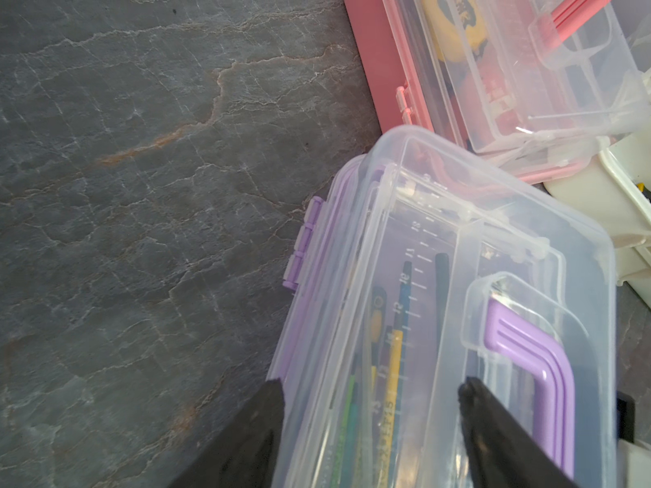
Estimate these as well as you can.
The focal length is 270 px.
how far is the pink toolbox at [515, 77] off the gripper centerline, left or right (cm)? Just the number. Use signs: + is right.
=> 9.4
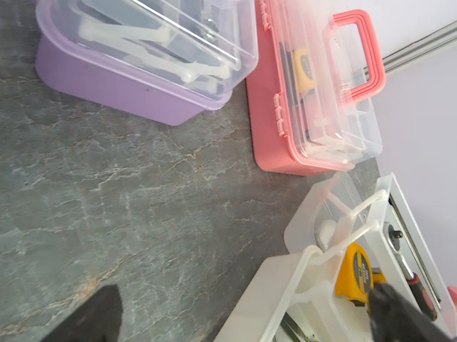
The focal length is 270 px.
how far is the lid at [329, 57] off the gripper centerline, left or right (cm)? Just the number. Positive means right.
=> 11.8
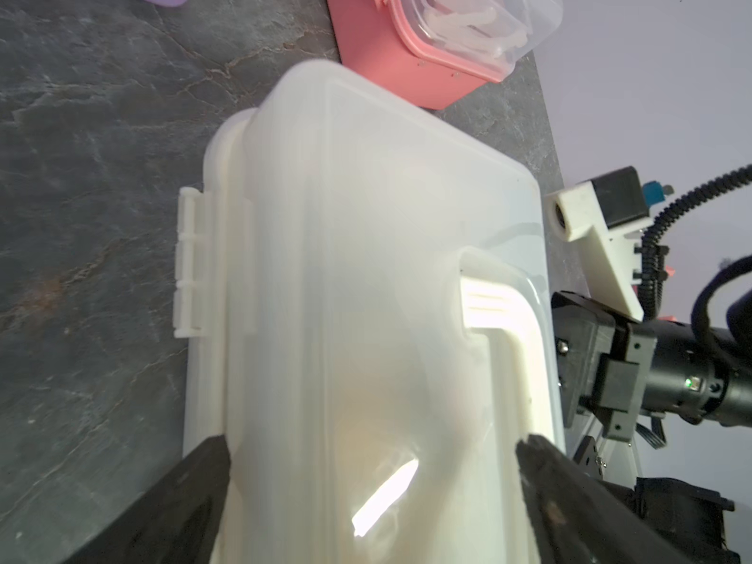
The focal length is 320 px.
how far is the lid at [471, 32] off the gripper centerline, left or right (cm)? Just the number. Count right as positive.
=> 7.5
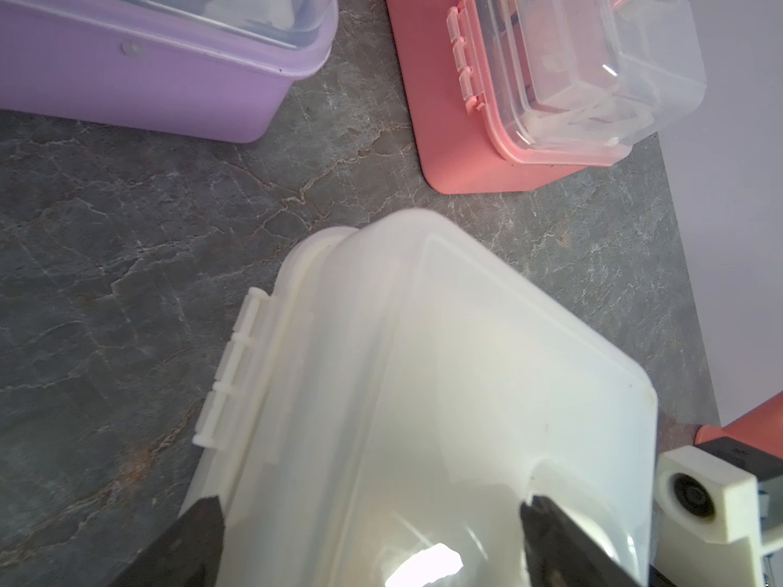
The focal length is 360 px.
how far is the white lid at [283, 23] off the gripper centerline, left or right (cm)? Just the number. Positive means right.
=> -2.9
